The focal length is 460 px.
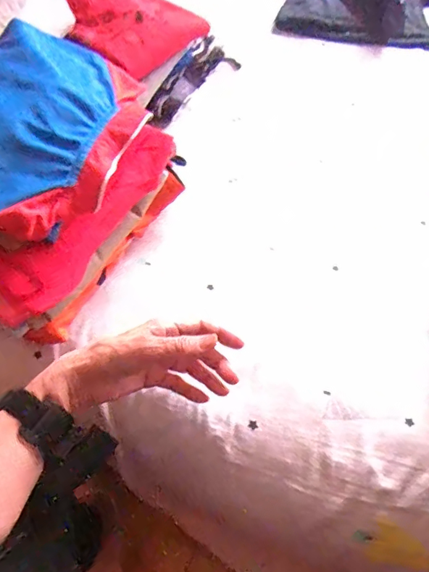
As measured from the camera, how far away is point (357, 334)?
0.559 meters

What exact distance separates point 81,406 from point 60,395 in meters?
0.027

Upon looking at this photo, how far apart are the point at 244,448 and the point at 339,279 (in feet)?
0.833

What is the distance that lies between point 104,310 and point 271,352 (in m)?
0.209

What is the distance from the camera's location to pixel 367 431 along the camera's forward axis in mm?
489

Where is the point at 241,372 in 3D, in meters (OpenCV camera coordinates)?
(0.031, 0.099, 0.532)

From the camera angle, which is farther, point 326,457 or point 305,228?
point 305,228

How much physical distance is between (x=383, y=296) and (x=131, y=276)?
32.9 centimetres

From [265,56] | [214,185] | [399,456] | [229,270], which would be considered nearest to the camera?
[399,456]

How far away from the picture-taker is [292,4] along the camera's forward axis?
90.3 cm

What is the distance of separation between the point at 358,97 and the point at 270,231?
349mm

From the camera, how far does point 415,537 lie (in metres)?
0.461

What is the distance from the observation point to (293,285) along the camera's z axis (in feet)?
1.970

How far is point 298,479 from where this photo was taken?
480 millimetres

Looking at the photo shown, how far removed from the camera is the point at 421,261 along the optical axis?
622mm

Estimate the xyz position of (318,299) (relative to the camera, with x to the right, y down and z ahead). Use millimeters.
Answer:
(134, 17, 588)

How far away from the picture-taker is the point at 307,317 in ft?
1.875

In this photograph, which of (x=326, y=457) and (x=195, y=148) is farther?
(x=195, y=148)

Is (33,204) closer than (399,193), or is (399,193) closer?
(33,204)

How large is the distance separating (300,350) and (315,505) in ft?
0.539

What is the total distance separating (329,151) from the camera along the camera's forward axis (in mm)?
743

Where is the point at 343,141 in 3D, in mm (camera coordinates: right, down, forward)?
(214, -239, 751)

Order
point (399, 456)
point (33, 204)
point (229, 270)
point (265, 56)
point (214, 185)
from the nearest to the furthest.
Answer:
point (33, 204) < point (399, 456) < point (229, 270) < point (214, 185) < point (265, 56)
